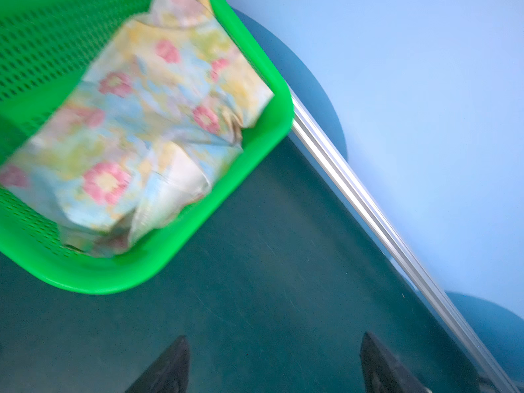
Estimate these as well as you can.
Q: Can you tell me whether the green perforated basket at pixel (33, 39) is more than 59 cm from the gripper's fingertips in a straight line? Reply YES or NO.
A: NO
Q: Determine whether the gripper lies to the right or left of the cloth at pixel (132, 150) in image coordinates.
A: right
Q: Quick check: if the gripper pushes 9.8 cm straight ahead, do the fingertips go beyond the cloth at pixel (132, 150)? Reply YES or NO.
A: NO
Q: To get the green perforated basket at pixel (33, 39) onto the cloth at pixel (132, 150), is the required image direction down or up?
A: down
